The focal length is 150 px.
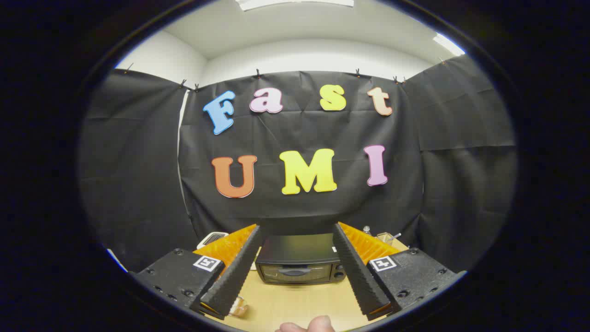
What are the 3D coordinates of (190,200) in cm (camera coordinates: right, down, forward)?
(-78.2, 23.3, 87.0)

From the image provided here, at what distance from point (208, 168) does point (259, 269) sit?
81.0 centimetres

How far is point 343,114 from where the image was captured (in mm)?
959

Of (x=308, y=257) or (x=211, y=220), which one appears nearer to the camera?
(x=308, y=257)

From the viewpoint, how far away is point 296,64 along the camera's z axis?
101.9 centimetres

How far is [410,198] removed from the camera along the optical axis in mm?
888

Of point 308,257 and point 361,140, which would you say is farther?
point 361,140

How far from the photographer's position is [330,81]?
3.234 feet

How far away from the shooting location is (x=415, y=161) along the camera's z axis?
2.975ft

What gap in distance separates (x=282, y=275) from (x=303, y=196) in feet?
1.84

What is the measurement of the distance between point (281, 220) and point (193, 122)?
106.6 centimetres

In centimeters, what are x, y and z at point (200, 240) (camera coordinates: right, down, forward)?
(-74.4, 59.6, 85.7)

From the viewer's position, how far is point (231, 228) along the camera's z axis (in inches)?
34.02

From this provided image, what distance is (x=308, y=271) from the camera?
1.283 ft

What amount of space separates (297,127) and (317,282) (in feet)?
3.20

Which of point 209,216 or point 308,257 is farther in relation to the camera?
point 209,216

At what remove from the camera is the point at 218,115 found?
3.067 ft
